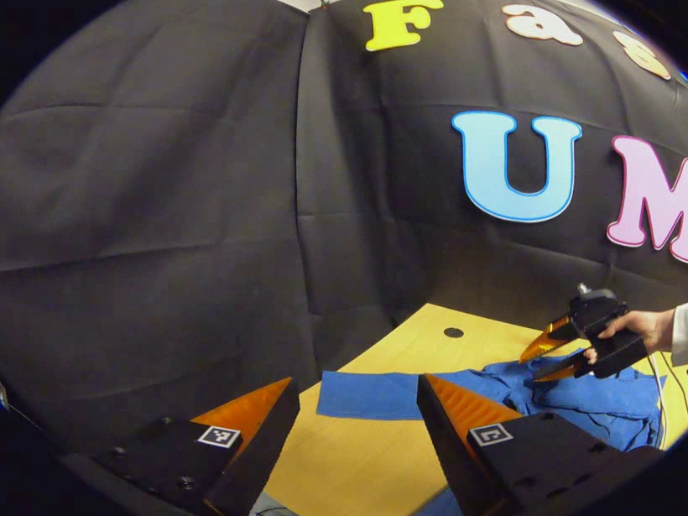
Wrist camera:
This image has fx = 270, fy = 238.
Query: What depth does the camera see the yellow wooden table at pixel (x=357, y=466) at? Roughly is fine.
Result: 24 cm
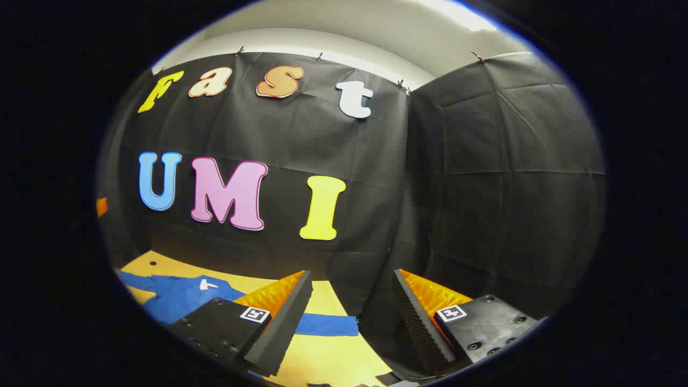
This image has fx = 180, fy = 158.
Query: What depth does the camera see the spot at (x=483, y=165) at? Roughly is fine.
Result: 45 cm
